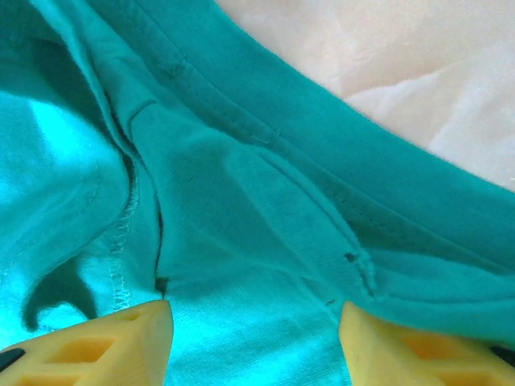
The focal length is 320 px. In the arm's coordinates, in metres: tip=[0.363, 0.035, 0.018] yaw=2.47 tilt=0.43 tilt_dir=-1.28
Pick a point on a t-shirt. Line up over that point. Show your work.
T-shirt: at (179, 169)
Spot straight below the gripper: (265, 307)
Error right in the image: about -0.024 m
Error up in the image: about 0.043 m
Image right, in the arm's axes = (cos(yaw), sin(yaw)) = (cos(2.47), sin(2.47)) = (-0.783, 0.622)
Image up, in the arm's axes = (-sin(yaw), cos(yaw)) = (-0.622, -0.783)
Move = error right * image right + error up * image up = -0.024 * (-0.783, 0.622) + 0.043 * (-0.622, -0.783) = (-0.008, -0.049) m
New position = tip + move = (0.363, 0.035) + (-0.008, -0.049) = (0.355, -0.014) m
Distance to move = sqrt((-0.008)^2 + (-0.049)^2) = 0.050 m
Lined up before moving (within 0.02 m)? 0.050 >= 0.02, so no
